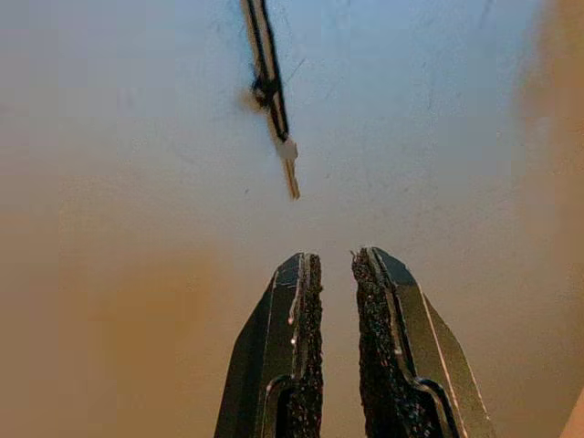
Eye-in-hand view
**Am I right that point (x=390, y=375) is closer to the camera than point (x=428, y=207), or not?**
yes

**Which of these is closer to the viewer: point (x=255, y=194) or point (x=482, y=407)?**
point (x=482, y=407)

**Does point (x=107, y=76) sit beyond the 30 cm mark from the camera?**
no

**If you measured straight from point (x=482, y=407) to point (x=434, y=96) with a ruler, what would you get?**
15.8 cm

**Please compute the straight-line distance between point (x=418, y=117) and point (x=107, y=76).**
14.1 cm

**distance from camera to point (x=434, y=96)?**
18.4 cm

